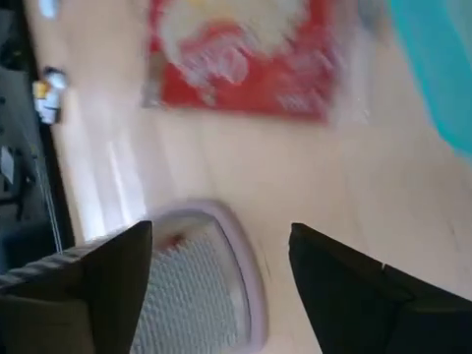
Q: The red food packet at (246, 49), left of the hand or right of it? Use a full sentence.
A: Aligning the TCP with the red food packet at (246, 49) requires a shift to the right.
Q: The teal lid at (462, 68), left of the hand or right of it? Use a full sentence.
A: Aligning the TCP with the teal lid at (462, 68) requires a shift to the right.
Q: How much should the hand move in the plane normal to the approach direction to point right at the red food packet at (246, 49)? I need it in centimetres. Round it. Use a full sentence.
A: The sideways and vertical offset from the gripper's axis to the red food packet at (246, 49) is 3 cm to the right and 6 cm up.
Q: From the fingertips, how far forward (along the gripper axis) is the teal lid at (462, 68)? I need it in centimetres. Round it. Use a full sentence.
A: The teal lid at (462, 68) lies ahead of the gripper tips, along the gripper axis, by 4 cm.
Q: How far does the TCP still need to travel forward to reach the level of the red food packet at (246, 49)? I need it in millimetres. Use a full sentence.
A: Along the gripper's pointing direction, the red food packet at (246, 49) lies ahead of the fingertips by 124 mm.
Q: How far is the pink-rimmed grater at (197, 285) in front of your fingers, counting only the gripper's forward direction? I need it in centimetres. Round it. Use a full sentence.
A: Along where the gripper points, the separation between its tips and the pink-rimmed grater at (197, 285) is 6 cm.
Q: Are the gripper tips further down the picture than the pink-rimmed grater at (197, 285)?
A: No.
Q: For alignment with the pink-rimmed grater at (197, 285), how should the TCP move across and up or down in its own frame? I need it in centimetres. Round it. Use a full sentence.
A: The alignment correction needed for the pink-rimmed grater at (197, 285) in the end effector's frame is 1 cm to the left and 6 cm down.
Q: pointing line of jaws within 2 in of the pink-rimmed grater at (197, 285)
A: no
